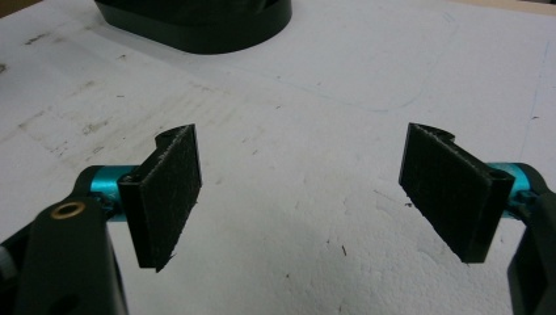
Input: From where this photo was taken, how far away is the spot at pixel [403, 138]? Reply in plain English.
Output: I'd estimate 191mm.
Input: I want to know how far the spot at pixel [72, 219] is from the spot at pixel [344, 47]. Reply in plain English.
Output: 262mm or so.
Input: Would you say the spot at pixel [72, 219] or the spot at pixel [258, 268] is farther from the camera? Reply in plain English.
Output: The farther one is the spot at pixel [258, 268].
